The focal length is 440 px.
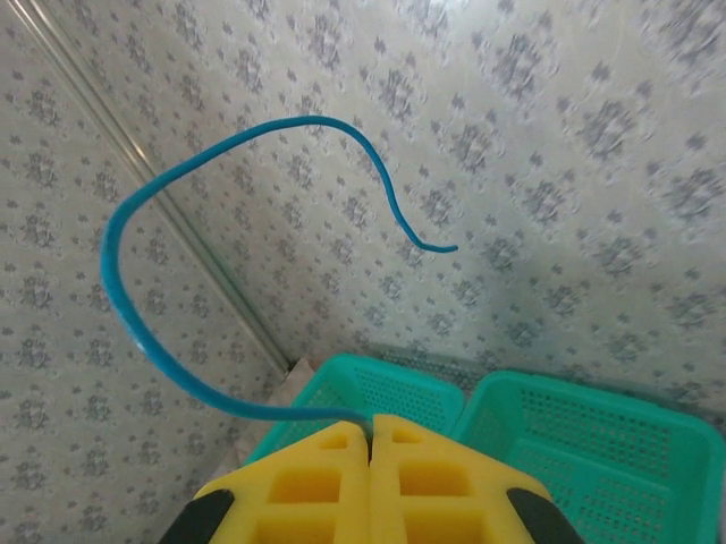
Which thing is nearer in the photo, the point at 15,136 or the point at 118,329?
the point at 15,136

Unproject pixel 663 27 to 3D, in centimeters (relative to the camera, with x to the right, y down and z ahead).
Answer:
(19.8, -16.3, 29.1)

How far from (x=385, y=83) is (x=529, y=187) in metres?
0.169

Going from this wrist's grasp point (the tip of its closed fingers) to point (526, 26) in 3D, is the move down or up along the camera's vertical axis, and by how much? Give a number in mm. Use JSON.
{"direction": "up", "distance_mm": 221}

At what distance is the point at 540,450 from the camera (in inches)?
23.47

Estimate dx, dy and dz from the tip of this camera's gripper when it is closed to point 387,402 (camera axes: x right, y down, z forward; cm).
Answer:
(3.6, 17.7, 62.7)

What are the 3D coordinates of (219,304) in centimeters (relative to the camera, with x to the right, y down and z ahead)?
(-28.0, 6.1, 85.5)

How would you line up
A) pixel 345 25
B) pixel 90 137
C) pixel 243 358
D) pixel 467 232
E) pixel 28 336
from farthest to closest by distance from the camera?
pixel 243 358
pixel 90 137
pixel 28 336
pixel 467 232
pixel 345 25

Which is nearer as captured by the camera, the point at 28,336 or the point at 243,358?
the point at 28,336

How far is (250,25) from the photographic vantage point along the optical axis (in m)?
0.453

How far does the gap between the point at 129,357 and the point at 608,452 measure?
28.20 inches

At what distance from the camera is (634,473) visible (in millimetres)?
526

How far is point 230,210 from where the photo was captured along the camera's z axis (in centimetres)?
70.4

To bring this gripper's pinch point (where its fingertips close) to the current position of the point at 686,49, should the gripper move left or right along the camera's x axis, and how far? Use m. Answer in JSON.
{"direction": "right", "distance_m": 0.214}

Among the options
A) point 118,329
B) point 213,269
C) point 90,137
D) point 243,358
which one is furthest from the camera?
point 243,358

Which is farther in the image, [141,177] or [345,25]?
[141,177]

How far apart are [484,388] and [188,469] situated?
0.581m

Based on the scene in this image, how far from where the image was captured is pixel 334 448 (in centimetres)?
7.9

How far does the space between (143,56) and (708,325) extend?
71.0 centimetres

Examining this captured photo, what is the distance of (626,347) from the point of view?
48.6 centimetres

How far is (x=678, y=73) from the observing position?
303 mm

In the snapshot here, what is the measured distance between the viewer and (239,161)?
0.612 metres

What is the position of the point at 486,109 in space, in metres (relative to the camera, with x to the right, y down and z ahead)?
(0.107, -0.144, 0.389)

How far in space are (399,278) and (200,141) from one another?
13.45 inches

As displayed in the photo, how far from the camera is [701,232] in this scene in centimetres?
36.6

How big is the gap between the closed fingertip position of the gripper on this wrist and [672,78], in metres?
0.348

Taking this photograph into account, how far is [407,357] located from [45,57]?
691 mm
